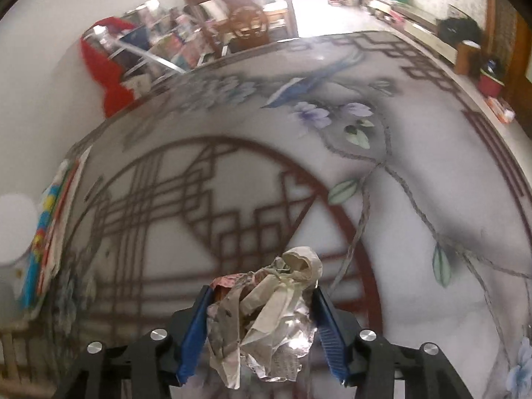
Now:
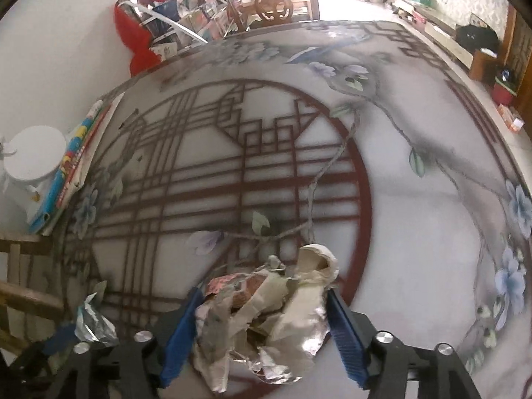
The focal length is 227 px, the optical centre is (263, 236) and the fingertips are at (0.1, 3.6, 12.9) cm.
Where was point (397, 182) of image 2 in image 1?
[417, 303]
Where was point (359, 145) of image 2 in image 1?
[369, 249]
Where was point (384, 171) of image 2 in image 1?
[401, 288]
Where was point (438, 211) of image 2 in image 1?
[460, 329]
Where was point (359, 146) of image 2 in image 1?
[369, 251]
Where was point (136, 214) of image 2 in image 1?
[114, 328]
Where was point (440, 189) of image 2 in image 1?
[466, 299]
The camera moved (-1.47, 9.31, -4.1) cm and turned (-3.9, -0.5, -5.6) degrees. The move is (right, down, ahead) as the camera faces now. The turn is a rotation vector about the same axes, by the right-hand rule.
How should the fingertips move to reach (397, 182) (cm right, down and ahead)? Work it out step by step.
Same point in image 1: (417, 303)
Lens distortion: too large to triangulate
Depth by eye ≈ 16.6 cm
Right of the camera ≈ 11.5 cm
Down from the camera ≈ -4.6 cm
Offset = (right, down, depth) − fingertips = (11.5, -4.6, 16.6) − (0.1, 3.6, 12.9) = (11.4, -8.2, 3.7) cm
Between the fingers? no
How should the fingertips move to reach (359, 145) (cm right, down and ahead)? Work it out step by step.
Same point in image 1: (369, 249)
Lens distortion: too large to triangulate
Depth by eye ≈ 18.7 cm
Right of the camera ≈ 9.0 cm
Down from the camera ≈ -8.5 cm
Offset = (right, down, depth) − fingertips = (9.0, -8.5, 18.7) − (0.1, 3.6, 12.9) = (8.9, -12.1, 5.8) cm
Between the fingers? no
